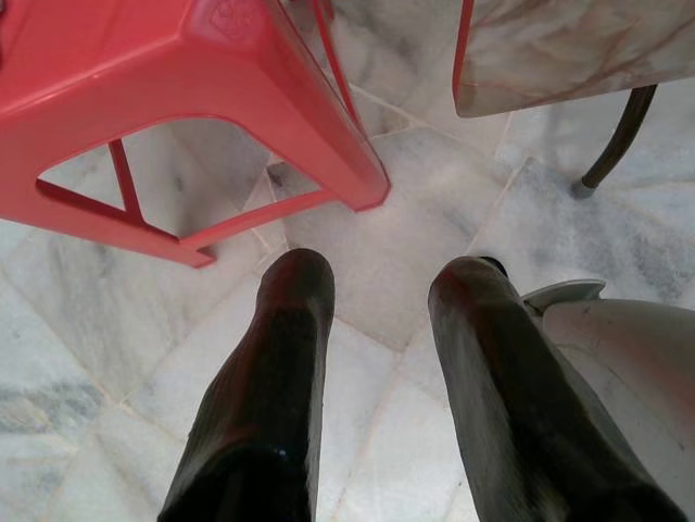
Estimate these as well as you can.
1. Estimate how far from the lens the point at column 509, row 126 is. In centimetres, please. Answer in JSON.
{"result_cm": 62.4}
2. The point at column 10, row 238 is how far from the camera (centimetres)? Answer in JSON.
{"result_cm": 75.6}
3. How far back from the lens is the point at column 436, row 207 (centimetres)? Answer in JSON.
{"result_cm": 63.9}
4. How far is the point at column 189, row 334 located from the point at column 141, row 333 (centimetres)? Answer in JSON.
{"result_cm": 8.5}
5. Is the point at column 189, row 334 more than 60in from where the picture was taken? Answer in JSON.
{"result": false}
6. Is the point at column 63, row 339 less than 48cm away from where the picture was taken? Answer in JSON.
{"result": false}
